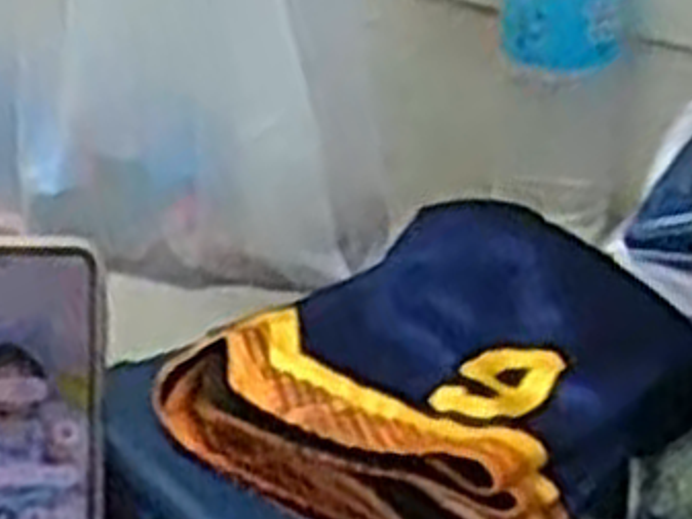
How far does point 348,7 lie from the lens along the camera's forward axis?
2.596ft

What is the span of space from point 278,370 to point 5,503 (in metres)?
0.13

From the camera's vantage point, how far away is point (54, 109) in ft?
2.68

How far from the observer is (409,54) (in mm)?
1181

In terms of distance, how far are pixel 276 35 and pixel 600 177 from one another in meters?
0.43

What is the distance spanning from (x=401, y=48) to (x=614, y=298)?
439mm

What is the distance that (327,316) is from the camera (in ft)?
2.60

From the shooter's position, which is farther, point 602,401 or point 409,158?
point 409,158

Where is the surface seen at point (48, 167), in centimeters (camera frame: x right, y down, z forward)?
(-14.7, -4.6, 81.7)

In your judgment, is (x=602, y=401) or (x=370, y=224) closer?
(x=602, y=401)

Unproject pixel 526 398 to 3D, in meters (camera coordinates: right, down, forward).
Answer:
(0.077, 0.060, 0.696)

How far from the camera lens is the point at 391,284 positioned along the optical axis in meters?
0.80

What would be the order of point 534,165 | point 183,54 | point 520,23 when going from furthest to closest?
1. point 534,165
2. point 520,23
3. point 183,54

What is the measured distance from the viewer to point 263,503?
70.3 centimetres

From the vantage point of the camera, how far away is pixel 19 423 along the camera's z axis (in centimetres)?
69.0

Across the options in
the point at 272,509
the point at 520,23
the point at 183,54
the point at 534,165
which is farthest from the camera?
the point at 534,165

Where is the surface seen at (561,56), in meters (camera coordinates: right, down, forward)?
(0.137, -0.129, 1.023)

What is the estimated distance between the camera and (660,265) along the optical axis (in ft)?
2.90

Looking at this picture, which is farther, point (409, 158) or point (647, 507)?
point (409, 158)

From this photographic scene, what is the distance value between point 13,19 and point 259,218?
0.16 m

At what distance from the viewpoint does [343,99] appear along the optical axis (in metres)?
0.80

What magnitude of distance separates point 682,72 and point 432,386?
425mm
